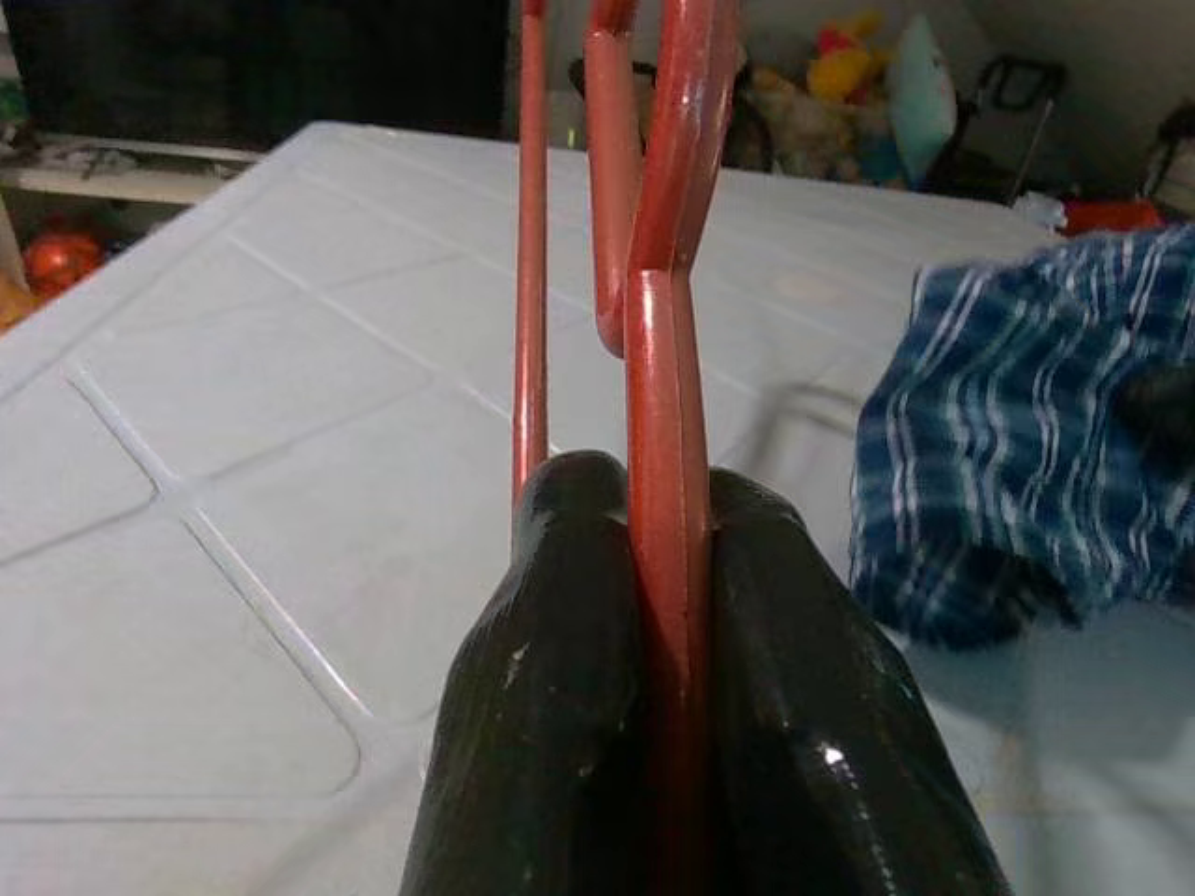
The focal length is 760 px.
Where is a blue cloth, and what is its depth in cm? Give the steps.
Position in the image: (1011, 503)
Endpoints: (857, 436), (1136, 436)
Size in pixels = 1136 - 857 = 279 px
Physical size ≈ 8.2 cm
Distance from the camera = focal length * physical size / size in pixels = 760 * 8.2 / 279 = 22.3 cm
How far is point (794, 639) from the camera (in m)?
0.060
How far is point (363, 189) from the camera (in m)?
0.588
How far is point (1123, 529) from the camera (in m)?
0.214
